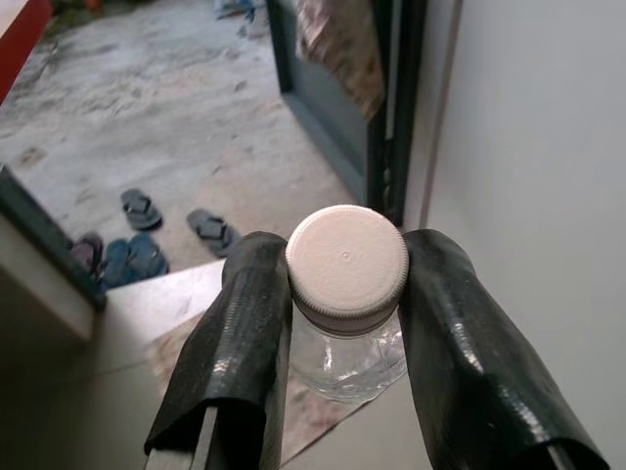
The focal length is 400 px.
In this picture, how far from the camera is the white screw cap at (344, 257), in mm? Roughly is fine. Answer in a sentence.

In camera coordinates, the white screw cap at (344, 257) has a depth of 88 millimetres.

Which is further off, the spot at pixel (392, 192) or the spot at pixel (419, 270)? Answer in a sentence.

Of the spot at pixel (392, 192) and the spot at pixel (419, 270), the more distant from the viewpoint is the spot at pixel (392, 192).

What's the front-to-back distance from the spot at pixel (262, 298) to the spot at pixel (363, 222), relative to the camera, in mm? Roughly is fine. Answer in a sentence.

The camera's distance to the spot at pixel (363, 222) is greater than its distance to the spot at pixel (262, 298) by 24 millimetres.

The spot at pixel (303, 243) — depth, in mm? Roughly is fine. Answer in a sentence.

The range from the camera to the spot at pixel (303, 243) is 91 millimetres.

